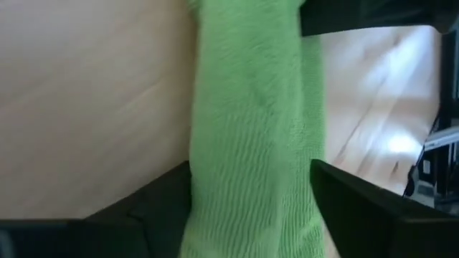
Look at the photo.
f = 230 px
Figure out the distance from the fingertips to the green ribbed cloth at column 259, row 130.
Approx. 2.4cm
